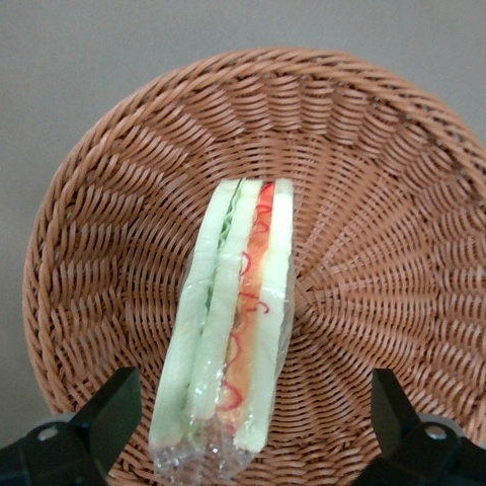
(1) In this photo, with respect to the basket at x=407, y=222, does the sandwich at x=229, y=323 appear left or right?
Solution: Left.
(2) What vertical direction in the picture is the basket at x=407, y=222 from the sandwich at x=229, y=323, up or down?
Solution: Up.
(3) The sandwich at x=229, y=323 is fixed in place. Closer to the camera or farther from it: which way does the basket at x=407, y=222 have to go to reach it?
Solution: Closer.
